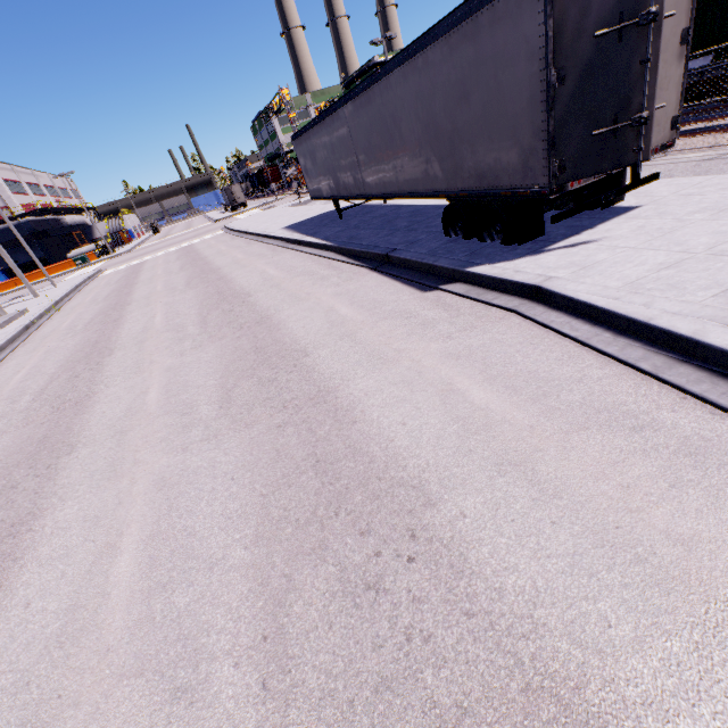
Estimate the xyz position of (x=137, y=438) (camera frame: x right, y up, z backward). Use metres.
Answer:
(-3.24, -1.06, -5.19)

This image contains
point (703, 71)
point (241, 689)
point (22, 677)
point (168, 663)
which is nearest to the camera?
point (241, 689)

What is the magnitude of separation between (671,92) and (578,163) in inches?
83.0

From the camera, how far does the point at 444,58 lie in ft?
21.0

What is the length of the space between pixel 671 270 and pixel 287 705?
18.8 feet

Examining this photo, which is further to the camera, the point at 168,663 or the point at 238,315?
the point at 238,315

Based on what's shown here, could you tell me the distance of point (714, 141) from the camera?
9312 mm

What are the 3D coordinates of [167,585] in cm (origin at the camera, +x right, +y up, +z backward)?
(-161, -181, -298)

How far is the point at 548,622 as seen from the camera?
206cm

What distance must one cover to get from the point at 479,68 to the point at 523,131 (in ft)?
4.37

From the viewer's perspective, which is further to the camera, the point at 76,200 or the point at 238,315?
the point at 76,200

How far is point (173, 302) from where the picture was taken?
41.1 feet

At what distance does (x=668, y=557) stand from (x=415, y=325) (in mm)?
4105

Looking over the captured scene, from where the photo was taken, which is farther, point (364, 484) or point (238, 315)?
point (238, 315)

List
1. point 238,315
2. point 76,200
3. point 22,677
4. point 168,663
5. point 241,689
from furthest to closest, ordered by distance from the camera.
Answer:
point 76,200 → point 238,315 → point 22,677 → point 168,663 → point 241,689

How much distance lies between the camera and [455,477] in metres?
3.08

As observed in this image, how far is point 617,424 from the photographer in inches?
121

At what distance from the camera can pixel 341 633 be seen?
7.59 feet

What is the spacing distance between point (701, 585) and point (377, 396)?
3058 mm

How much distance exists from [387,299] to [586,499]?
5.09m

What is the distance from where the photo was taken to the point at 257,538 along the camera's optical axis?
10.2 feet

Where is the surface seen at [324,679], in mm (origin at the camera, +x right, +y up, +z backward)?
(-230, -1846, -2129)

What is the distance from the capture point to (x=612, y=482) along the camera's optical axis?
2.65 m
